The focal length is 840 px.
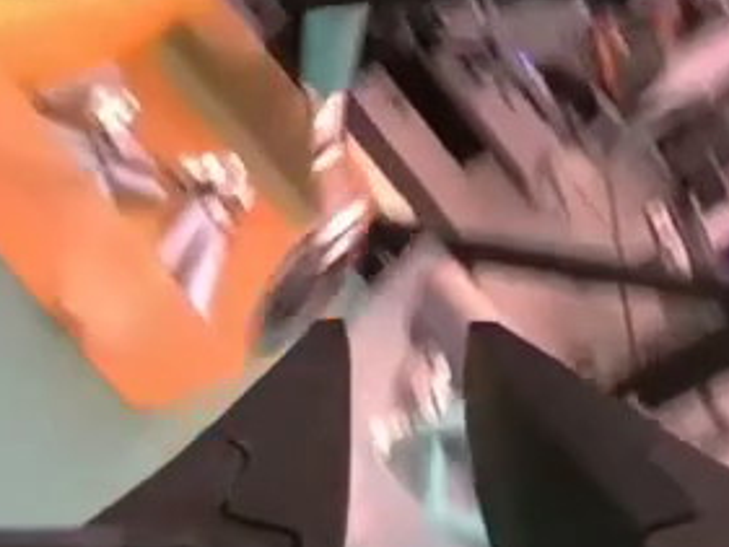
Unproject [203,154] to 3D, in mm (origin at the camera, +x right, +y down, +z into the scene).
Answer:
(-106, -79, 545)

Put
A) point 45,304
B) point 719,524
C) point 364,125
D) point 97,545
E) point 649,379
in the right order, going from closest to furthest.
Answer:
point 97,545
point 719,524
point 45,304
point 649,379
point 364,125

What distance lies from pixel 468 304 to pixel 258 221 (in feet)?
0.607

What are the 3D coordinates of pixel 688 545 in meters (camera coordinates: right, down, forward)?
(0.021, 0.018, 0.056)

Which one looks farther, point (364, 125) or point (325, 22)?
point (364, 125)

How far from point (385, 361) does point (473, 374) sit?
46.8 cm

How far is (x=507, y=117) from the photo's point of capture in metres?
1.069

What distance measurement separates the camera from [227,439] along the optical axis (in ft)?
0.238

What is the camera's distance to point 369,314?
0.579 meters

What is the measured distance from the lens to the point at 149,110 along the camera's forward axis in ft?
1.709

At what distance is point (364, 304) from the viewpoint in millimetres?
598

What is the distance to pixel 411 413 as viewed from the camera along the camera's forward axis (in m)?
0.563

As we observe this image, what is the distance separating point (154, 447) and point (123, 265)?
87 millimetres

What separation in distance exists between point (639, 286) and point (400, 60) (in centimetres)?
47.0

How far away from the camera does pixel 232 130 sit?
0.591 meters

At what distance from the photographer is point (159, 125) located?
522 millimetres

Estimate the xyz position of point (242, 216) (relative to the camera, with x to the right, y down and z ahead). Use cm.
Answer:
(-8.0, -3.8, 54.2)

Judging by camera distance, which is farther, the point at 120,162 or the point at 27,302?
the point at 120,162

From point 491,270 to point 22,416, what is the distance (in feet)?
1.248

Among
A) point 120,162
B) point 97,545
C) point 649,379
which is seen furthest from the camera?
point 649,379

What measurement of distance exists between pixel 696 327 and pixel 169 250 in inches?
15.00

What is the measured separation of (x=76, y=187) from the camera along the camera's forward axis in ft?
1.129

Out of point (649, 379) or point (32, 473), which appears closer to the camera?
point (32, 473)
